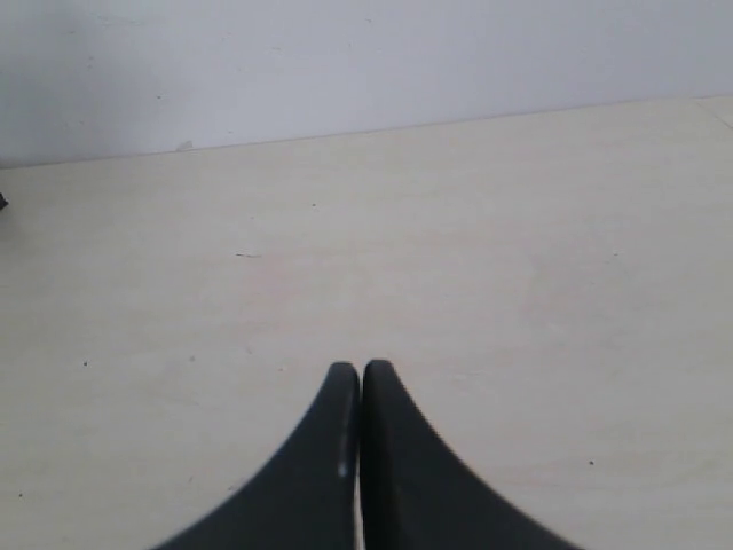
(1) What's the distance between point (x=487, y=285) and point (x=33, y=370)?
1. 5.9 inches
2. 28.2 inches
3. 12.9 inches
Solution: 3
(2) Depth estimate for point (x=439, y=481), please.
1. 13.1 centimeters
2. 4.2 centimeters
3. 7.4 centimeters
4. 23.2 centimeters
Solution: 3
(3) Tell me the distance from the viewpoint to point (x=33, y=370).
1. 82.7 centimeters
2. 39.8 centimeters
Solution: 2
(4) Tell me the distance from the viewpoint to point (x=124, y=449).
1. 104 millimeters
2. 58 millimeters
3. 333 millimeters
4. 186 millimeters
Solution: 3
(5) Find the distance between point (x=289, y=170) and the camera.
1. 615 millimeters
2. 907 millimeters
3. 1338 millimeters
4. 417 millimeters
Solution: 1
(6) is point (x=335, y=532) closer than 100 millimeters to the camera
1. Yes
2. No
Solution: 1
